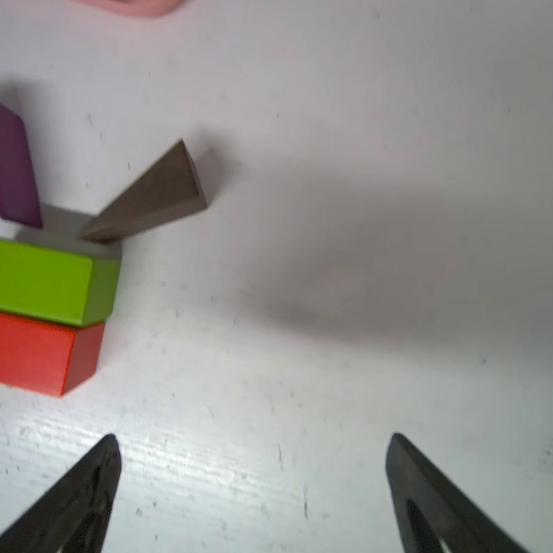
State the distance between the gripper fingertips and the green brick at column 12, row 277.
=> 12.8 cm
